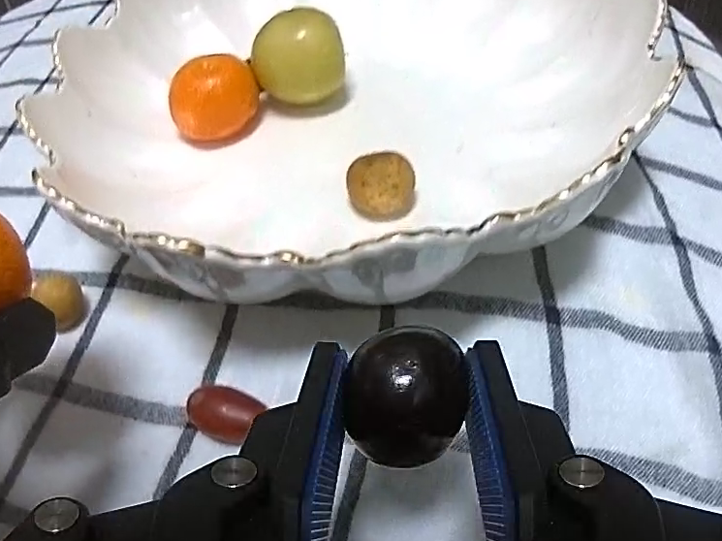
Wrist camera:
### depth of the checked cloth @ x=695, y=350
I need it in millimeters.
approximately 184 mm

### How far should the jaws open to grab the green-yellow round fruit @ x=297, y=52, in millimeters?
approximately 44 mm

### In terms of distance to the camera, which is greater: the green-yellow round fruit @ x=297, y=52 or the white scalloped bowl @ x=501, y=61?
the white scalloped bowl

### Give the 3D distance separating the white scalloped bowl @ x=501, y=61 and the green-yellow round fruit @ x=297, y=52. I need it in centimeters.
approximately 11.0 cm

